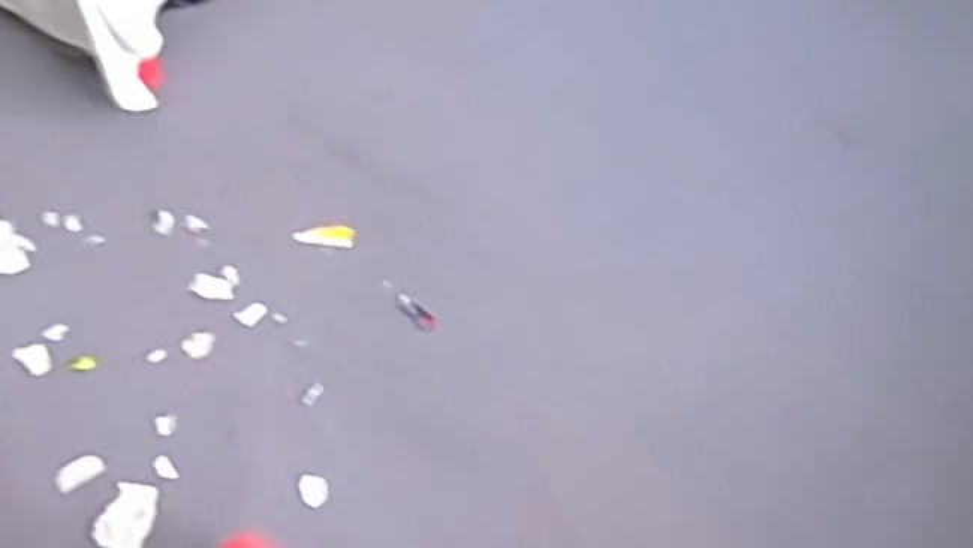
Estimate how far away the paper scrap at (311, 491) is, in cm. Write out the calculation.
Endpoints: (313, 474), (313, 508)
Physical span ≈ 5.5 cm
Apparent span = 508 − 474 = 34 px
Focal length ≈ 940 px
Distance from the camera = focal length × physical span ÷ apparent span = 940 × 5.5 ÷ 34 = 152.1 cm
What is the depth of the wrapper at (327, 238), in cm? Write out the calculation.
Endpoints: (293, 234), (355, 239)
Physical span ≈ 11.6 cm
Apparent span = √((355 − 293)² + (239 − 234)²) = 62 px
Distance from the camera = focal length × physical span ÷ apparent span = 940 × 11.6 ÷ 62 = 175.9 cm
